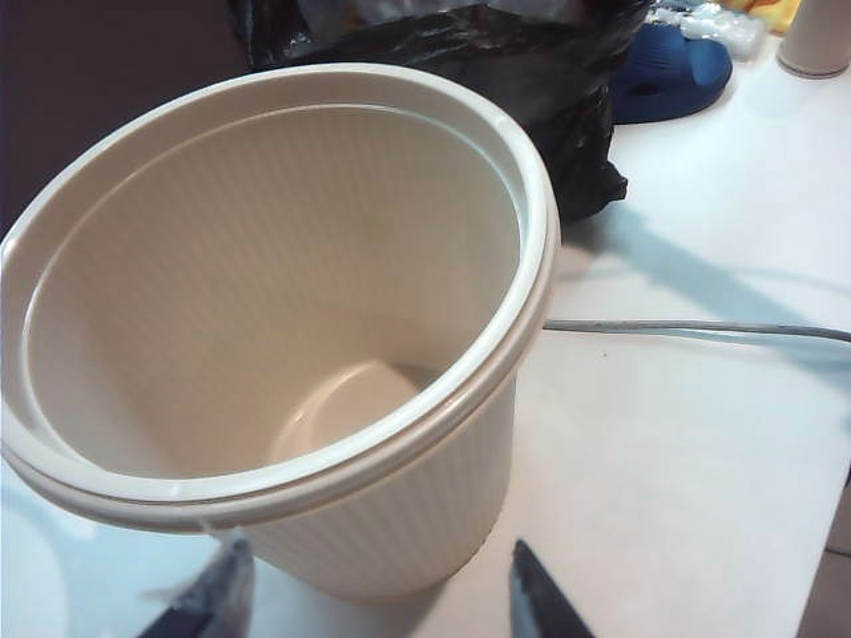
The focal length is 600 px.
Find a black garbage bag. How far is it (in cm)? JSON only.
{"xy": [545, 67], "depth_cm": 38.1}
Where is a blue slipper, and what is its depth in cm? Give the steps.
Pixel: (672, 76)
Edges: (671, 27), (671, 117)
Size in the image = 117 - 27 = 90 px
Actual size ~ 9.9 cm
Distance from the camera = focal length * actual size / size in the image = 600 * 9.9 / 90 = 66.0 cm
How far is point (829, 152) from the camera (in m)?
0.599
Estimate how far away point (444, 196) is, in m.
0.338
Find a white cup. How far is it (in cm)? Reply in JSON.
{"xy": [275, 295], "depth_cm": 41.2}
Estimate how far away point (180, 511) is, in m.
0.188
